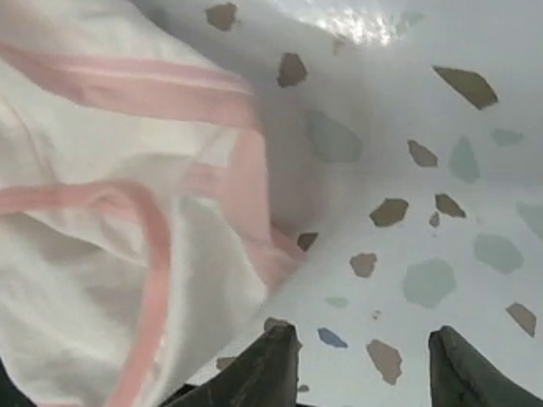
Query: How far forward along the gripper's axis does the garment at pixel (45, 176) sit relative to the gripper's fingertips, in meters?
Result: 0.086 meters
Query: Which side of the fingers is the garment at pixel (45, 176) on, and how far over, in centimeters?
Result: left: 11.1 centimeters
